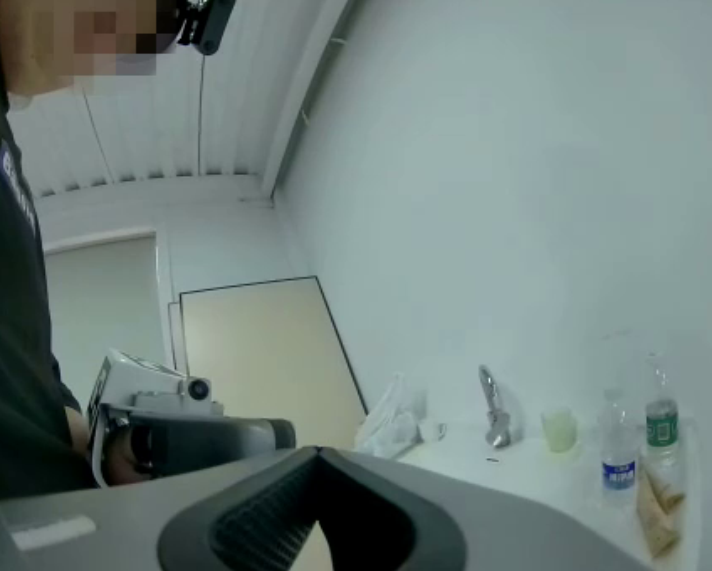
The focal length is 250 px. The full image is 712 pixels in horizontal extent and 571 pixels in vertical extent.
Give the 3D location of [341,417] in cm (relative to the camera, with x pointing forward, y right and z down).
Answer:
(128.5, -7.0, 73.2)

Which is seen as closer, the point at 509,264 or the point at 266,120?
the point at 509,264

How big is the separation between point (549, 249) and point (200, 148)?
7.203ft

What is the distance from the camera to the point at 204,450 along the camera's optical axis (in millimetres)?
88

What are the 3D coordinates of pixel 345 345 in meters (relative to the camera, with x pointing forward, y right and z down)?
(1.513, -0.064, 0.363)

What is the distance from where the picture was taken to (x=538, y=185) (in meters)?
0.610

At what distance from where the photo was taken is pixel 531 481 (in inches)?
18.02

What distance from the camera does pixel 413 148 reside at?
3.137ft

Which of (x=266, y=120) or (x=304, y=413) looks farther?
(x=266, y=120)

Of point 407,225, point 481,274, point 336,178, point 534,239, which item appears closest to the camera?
point 534,239

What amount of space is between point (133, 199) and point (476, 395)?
8.355 feet

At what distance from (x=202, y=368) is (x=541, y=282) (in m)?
1.475

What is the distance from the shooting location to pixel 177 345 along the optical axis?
1.322 m

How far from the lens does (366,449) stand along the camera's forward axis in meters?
0.769

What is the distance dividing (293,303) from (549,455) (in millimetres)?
1460

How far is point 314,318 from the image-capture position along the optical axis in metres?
1.578

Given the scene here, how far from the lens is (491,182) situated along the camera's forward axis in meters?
0.725

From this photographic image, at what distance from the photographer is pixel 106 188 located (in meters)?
1.450

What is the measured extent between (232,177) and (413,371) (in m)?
2.144

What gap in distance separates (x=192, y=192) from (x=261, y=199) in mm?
592

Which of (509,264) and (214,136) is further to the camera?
(214,136)

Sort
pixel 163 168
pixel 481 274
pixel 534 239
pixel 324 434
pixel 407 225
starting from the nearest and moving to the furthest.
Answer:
pixel 534 239, pixel 481 274, pixel 407 225, pixel 324 434, pixel 163 168

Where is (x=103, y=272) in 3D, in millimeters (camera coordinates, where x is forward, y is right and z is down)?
(1396, -1895, -174)
